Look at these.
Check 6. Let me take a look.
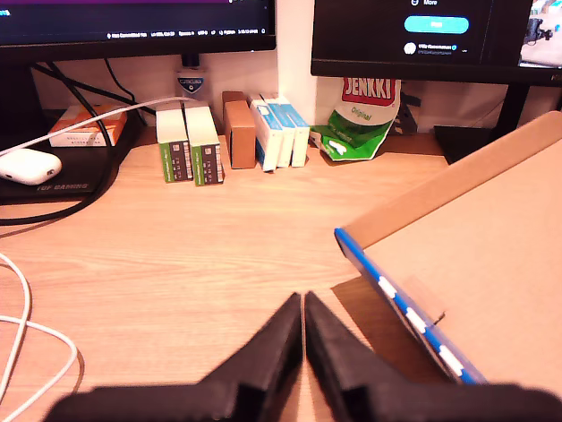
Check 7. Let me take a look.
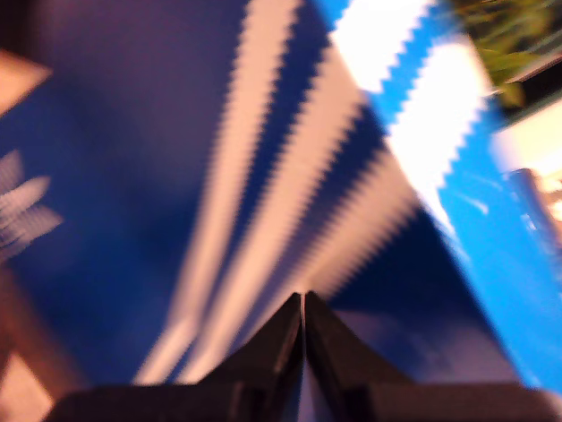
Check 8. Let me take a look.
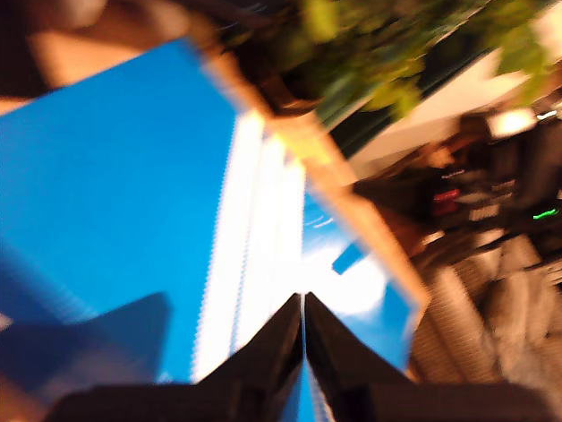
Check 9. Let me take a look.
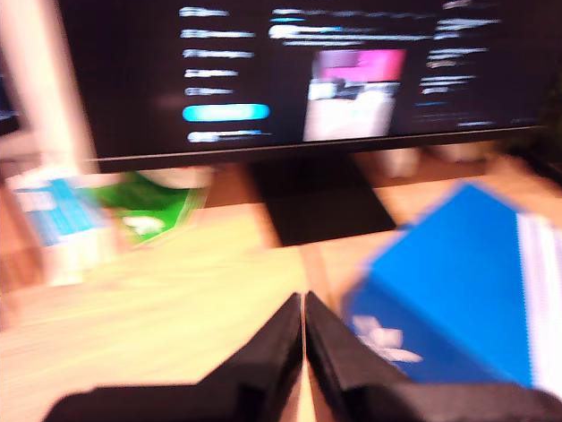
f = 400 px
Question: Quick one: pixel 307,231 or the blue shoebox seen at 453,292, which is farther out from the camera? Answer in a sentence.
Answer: Out of the blue shoebox seen at 453,292 and pixel 307,231, the one further from the camera is pixel 307,231.

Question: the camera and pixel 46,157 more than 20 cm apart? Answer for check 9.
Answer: yes

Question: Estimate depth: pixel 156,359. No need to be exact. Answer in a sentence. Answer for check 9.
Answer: Along the camera's viewing axis, pixel 156,359 is 38 cm out.

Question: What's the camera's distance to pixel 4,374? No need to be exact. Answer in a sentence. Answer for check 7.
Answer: The estimated depth of pixel 4,374 from the camera is 27 cm.

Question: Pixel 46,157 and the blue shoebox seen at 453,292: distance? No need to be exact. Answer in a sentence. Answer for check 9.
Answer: Pixel 46,157 and the blue shoebox seen at 453,292 are 48 cm apart.

